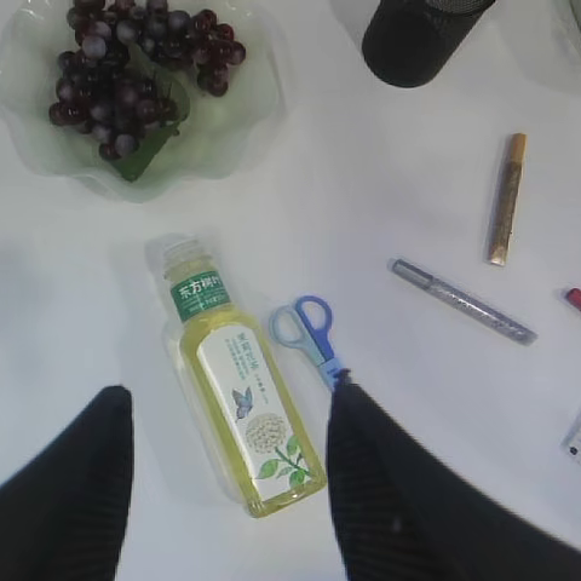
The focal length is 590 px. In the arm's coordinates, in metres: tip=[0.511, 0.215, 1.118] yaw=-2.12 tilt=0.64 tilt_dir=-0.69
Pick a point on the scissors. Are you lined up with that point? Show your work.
Scissors: at (312, 341)
Going straight down, the gripper lands at: (175, 432)
Offset right in the image ≈ 0.108 m
Offset up in the image ≈ 0.072 m
Image right, in the arm's axes = (cos(yaw), sin(yaw)) = (cos(-2.12), sin(-2.12)) = (-0.522, -0.853)
Image up, in the arm's axes = (-sin(yaw), cos(yaw)) = (0.853, -0.522)
Move = offset right * image right + offset up * image up = 0.108 * (-0.522, -0.853) + 0.072 * (0.853, -0.522) = (0.005, -0.130) m
Goal = tip + move = (0.511, 0.215) + (0.005, -0.130) = (0.516, 0.085) m
Length of the move = sqrt(0.005^2 + (-0.130)^2) = 0.130 m
Lined up (within 0.02 m)? 0.130 >= 0.02, so no
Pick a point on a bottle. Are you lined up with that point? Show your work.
Bottle: at (275, 466)
Going straight down, the gripper lands at: (175, 432)
Offset right in the image ≈ 0.066 m
Offset up in the image ≈ -0.022 m
Image right, in the arm's axes = (cos(yaw), sin(yaw)) = (cos(-2.12), sin(-2.12)) = (-0.522, -0.853)
Image up, in the arm's axes = (-sin(yaw), cos(yaw)) = (0.853, -0.522)
Move = offset right * image right + offset up * image up = 0.066 * (-0.522, -0.853) + (-0.022) * (0.853, -0.522) = (-0.053, -0.045) m
Goal = tip + move = (0.511, 0.215) + (-0.053, -0.045) = (0.458, 0.170) m
Length of the move = sqrt((-0.053)^2 + (-0.045)^2) = 0.070 m
Lined up (within 0.02 m)? 0.070 >= 0.02, so no
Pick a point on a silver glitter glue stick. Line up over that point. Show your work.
Silver glitter glue stick: at (450, 295)
Going straight down, the gripper lands at: (175, 432)
Offset right in the image ≈ 0.226 m
Offset up in the image ≈ 0.114 m
Image right, in the arm's axes = (cos(yaw), sin(yaw)) = (cos(-2.12), sin(-2.12)) = (-0.522, -0.853)
Image up, in the arm's axes = (-sin(yaw), cos(yaw)) = (0.853, -0.522)
Move = offset right * image right + offset up * image up = 0.226 * (-0.522, -0.853) + 0.114 * (0.853, -0.522) = (-0.021, -0.252) m
Goal = tip + move = (0.511, 0.215) + (-0.021, -0.252) = (0.490, -0.037) m
Length of the move = sqrt((-0.021)^2 + (-0.252)^2) = 0.253 m
Already lined up (within 0.02 m)? 0.253 >= 0.02, so no
